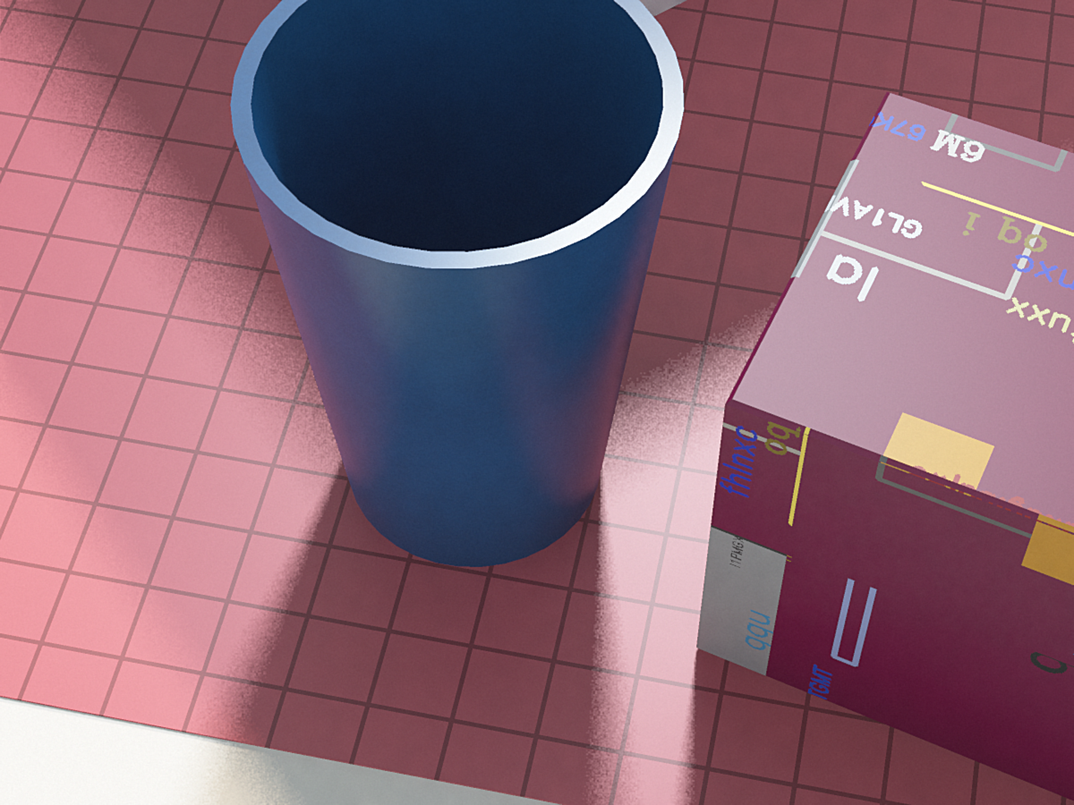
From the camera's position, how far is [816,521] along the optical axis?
0.33 metres

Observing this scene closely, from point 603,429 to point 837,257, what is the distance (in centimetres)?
5.9

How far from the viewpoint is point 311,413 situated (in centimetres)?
40.9

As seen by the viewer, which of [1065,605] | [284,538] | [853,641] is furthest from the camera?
[284,538]

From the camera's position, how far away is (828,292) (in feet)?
1.08

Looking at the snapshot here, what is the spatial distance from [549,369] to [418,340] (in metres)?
0.02

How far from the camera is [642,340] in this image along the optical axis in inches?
16.48

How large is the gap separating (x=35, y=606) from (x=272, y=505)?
0.151 feet

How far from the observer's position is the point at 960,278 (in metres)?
0.33

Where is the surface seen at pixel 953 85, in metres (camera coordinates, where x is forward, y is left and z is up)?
(0.457, -0.088, 0.067)

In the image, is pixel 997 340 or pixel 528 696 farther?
pixel 528 696

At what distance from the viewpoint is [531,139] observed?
1.205 feet

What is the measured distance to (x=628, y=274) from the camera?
32.8 centimetres

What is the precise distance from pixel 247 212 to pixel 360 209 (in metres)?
0.07

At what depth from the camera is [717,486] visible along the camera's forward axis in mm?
336

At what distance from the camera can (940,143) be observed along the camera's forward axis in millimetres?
347

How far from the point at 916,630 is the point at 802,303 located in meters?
0.06

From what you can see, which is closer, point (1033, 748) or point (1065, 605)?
point (1065, 605)

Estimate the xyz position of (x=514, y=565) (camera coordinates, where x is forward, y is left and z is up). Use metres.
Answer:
(0.389, 0.004, -0.029)

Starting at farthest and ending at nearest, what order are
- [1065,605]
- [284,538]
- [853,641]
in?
[284,538] → [853,641] → [1065,605]

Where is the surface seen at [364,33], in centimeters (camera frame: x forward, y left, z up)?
(34.7, 2.8, 5.9)

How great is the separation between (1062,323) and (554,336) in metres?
0.08
